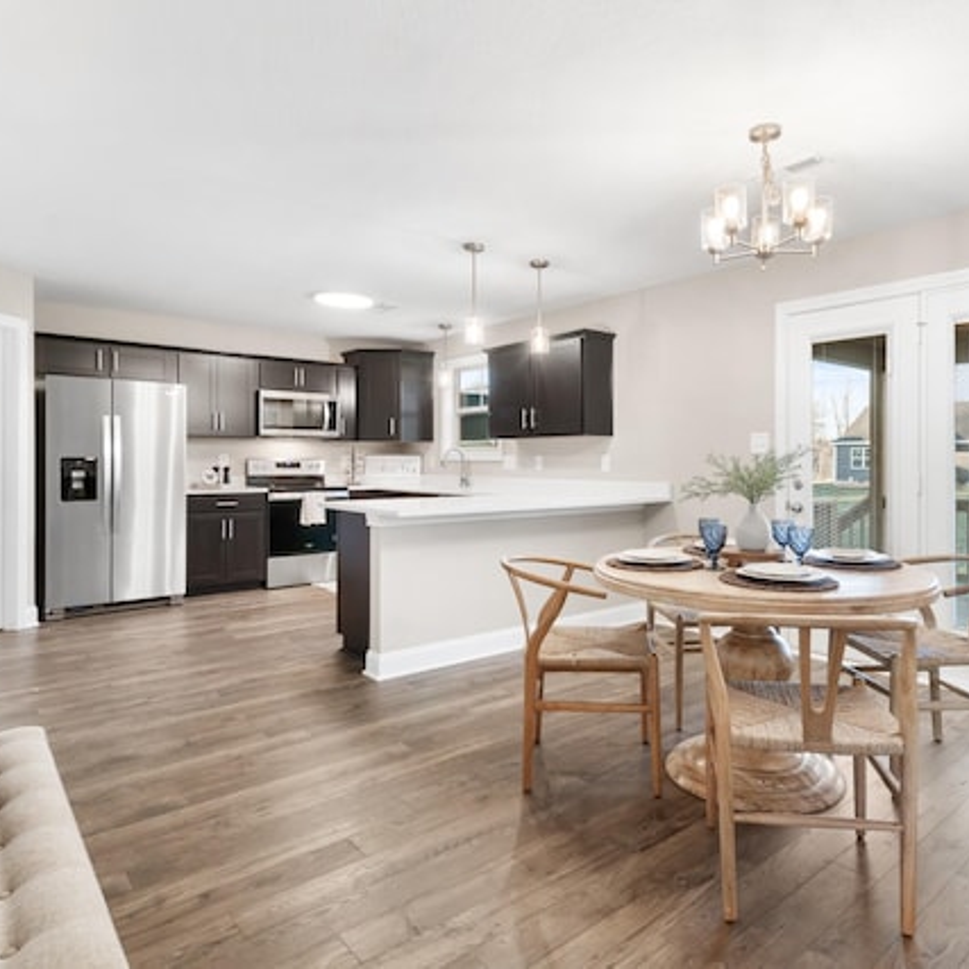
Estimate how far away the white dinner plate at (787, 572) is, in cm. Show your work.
Endpoints: (736, 573), (823, 573)
Physical size ≈ 26.5 cm
Apparent size = 823 − 736 = 87 px
Focal length ≈ 700 px
Distance = focal length × physical size / apparent size = 700 × 26.5 / 87 = 213.2 cm
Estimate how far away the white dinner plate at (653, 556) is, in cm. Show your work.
Endpoints: (614, 558), (693, 558)
Physical size ≈ 28.4 cm
Apparent size = 693 − 614 = 79 px
Distance = focal length × physical size / apparent size = 700 × 28.4 / 79 = 251.6 cm
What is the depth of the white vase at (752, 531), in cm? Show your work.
Endpoints: (752, 505), (752, 551)
Physical size ≈ 17.6 cm
Apparent size = 551 − 505 = 46 px
Distance = focal length × physical size / apparent size = 700 × 17.6 / 46 = 267.8 cm
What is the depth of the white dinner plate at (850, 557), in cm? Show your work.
Endpoints: (808, 556), (892, 559)
Physical size ≈ 29.7 cm
Apparent size = √((892 − 808)² + (559 − 556)²) = 84 px
Distance = focal length × physical size / apparent size = 700 × 29.7 / 84 = 247.5 cm
